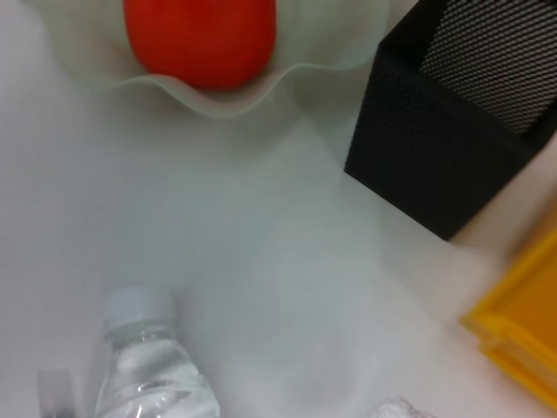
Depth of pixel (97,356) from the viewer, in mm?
271 millimetres
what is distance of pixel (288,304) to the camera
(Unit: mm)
280 millimetres
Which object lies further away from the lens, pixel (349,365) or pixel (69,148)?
pixel (69,148)
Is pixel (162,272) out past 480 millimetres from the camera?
no
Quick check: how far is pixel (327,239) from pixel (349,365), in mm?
67 millimetres
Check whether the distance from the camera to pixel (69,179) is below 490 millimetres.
yes
